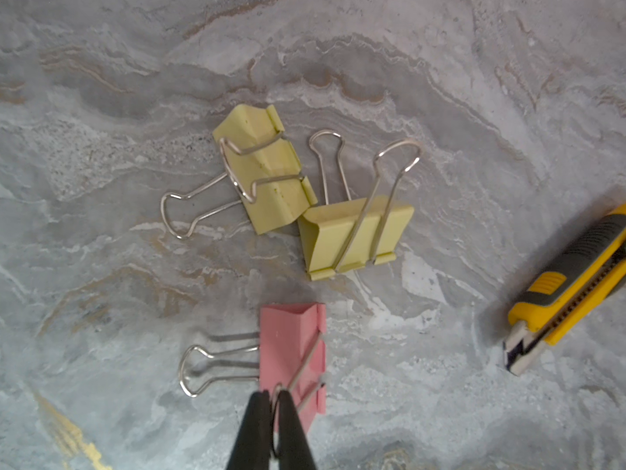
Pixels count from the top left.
What's nearer the camera in this picture, the pink binder clip at (290, 348) or the spot at (622, 380)?
a. the pink binder clip at (290, 348)
b. the spot at (622, 380)
a
How far is the yellow-and-black utility knife at (584, 279) from me, looking through this camera?
a. 203 mm
b. 93 mm
c. 441 mm
a
Camera distance of the spot at (150, 375)?
a. 122 mm
b. 265 mm
c. 57 mm
d. 26 mm
a
Distance from the spot at (280, 199) to the pink binder clip at (290, 348)?
a. 63 mm
b. 128 mm
c. 31 mm
d. 260 mm
a
Distance to the spot at (543, 316) exceeds distance to the spot at (280, 199) by how much?
a. 41 mm
b. 29 mm
c. 85 mm
d. 59 mm
d
Could you estimate how much farther the spot at (435, 335) is from the camera than the spot at (127, 423)?
a. 63 mm
b. 113 mm
a
depth of the spot at (312, 84)
a. 479 mm
b. 277 mm
c. 830 mm
d. 160 mm
d
